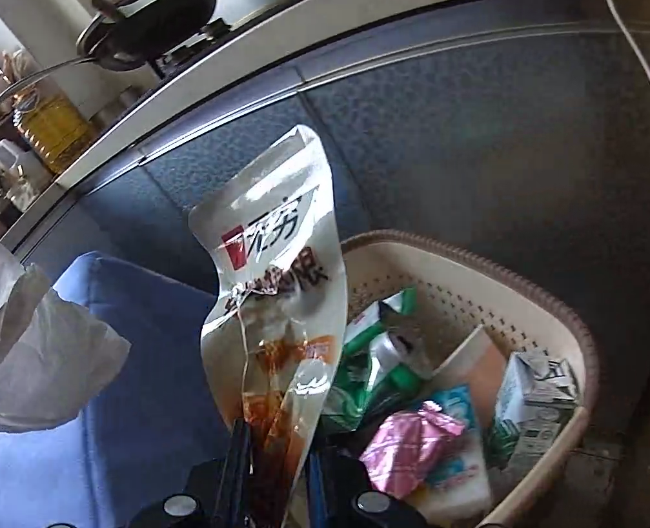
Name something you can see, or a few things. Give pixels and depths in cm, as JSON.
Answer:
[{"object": "small carton", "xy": [533, 406], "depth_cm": 20.3}, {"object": "shiny snack bag", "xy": [275, 291], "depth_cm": 11.5}, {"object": "green wrapper", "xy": [372, 355], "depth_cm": 30.8}, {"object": "basket", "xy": [533, 291], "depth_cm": 24.5}, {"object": "pink foil wrapper", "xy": [411, 445], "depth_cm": 23.7}, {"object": "tissue", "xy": [42, 355], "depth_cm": 13.5}]

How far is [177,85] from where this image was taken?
42.7 cm

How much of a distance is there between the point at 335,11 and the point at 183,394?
35.0 cm

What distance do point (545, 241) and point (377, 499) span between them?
38.4cm

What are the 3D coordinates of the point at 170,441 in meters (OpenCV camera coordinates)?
(-0.098, 0.113, 0.221)

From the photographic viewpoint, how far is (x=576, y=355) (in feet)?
0.691

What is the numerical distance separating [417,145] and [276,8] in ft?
0.775

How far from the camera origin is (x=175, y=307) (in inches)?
20.45

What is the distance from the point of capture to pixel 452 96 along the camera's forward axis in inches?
12.53

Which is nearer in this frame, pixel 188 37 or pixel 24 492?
pixel 24 492

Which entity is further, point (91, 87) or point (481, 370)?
point (91, 87)

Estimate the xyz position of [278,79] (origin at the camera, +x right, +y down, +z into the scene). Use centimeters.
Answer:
(-4.4, -20.2, 39.3)

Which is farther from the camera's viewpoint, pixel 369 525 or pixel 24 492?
pixel 24 492

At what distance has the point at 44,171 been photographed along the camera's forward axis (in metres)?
0.970

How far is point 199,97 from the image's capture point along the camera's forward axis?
431mm

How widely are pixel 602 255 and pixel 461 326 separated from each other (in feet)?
0.581

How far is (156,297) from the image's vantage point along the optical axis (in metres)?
0.495

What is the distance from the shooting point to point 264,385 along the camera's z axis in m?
0.113
